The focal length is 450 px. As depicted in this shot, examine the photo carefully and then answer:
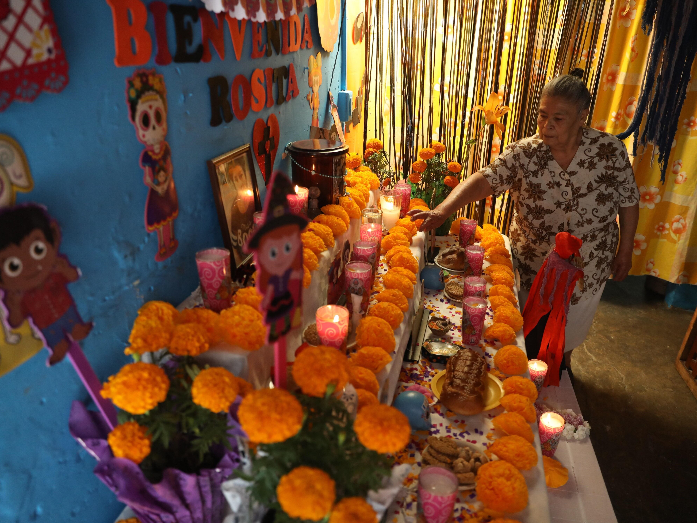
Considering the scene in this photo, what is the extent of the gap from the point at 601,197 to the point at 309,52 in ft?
4.81

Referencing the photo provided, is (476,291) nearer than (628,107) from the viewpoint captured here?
Yes

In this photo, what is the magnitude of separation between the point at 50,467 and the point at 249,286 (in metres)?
0.57

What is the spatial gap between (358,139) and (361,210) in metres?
1.26

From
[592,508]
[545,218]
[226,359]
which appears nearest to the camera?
[226,359]

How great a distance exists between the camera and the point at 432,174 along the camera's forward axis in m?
2.39

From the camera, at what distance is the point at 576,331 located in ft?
7.78

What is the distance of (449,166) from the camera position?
232 cm

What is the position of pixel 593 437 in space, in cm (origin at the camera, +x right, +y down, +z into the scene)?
(130, 93, 235)

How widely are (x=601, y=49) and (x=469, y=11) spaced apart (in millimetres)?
1016

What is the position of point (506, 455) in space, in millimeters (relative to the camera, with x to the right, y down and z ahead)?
(410, 504, 1159)

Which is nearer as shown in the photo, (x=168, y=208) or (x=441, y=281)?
(x=168, y=208)

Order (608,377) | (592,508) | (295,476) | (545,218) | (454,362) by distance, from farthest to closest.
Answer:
(608,377), (545,218), (592,508), (454,362), (295,476)

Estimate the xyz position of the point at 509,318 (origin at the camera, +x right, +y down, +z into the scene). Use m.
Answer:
(0.61, 0.22, 1.68)

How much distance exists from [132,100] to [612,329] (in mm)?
3469

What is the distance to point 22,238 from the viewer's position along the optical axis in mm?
657

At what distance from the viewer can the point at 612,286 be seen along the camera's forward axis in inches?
153

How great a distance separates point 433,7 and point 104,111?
2.54m

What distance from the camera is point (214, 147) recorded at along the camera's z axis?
1278mm

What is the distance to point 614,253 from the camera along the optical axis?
2241mm

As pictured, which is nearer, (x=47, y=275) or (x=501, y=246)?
(x=47, y=275)

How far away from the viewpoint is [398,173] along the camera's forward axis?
129 inches

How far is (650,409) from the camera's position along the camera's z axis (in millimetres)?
2553
